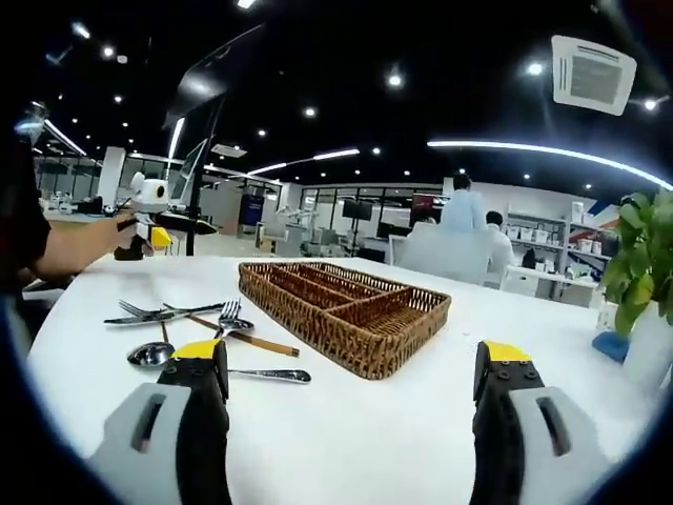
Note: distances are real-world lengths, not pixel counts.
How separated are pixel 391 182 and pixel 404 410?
5611 mm

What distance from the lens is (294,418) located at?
13.6 cm

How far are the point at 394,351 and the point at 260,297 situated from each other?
23.7 cm

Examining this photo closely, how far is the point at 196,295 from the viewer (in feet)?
1.074

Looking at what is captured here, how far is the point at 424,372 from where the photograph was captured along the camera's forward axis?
228 mm

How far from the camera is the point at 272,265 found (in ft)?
1.535

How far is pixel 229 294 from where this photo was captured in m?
0.378

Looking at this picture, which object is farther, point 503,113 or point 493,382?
point 503,113

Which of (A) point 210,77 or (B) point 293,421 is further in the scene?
(A) point 210,77

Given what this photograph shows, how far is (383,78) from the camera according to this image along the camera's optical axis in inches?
89.79

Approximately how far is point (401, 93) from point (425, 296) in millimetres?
3101

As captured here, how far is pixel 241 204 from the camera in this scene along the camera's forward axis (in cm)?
511.2

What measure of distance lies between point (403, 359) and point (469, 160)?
185.24 inches

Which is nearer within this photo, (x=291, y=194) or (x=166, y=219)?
(x=166, y=219)

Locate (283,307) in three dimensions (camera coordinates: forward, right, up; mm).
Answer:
(295, -91, -88)

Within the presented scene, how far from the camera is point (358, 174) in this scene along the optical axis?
552.2 centimetres

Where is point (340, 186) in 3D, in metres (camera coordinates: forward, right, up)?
(5.578, -0.211, 1.489)
